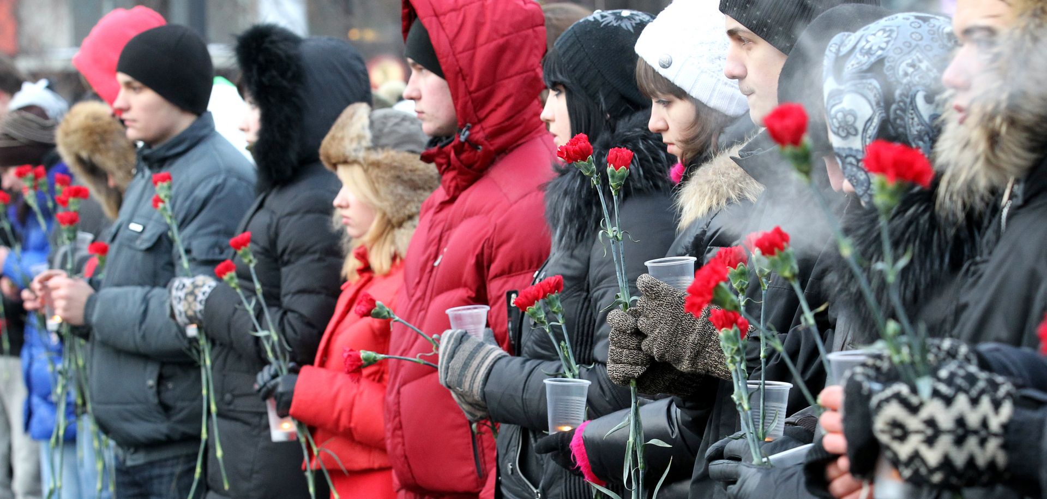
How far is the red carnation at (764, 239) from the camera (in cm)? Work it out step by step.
Edge pixels: (748, 249), (789, 237)
Real span ≈ 5.5 cm
Span in the image = √((789 - 748)² + (249 - 237)²) = 43 px
Focal length ≈ 2240 px
Distance from the camera = focal length · real span / span in the image = 2240 · 5.5 / 43 = 286.5 cm
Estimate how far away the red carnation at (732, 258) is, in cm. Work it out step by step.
Edge pixels: (712, 259), (747, 256)
Real span ≈ 5.7 cm
Span in the image = √((747 - 712)² + (259 - 256)²) = 35 px
Distance from the camera = focal length · real span / span in the image = 2240 · 5.7 / 35 = 364.8 cm
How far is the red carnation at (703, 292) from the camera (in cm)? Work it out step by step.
Edge pixels: (721, 261), (686, 312)
Real span ≈ 8.7 cm
Span in the image = √((721 - 686)² + (312 - 261)²) = 62 px
Distance from the camera = focal length · real span / span in the image = 2240 · 8.7 / 62 = 314.3 cm
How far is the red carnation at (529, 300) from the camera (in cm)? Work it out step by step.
Edge pixels: (536, 286), (516, 307)
Real span ≈ 5.9 cm
Span in the image = √((536 - 516)² + (307 - 286)²) = 29 px
Distance from the camera = focal length · real span / span in the image = 2240 · 5.9 / 29 = 455.7 cm
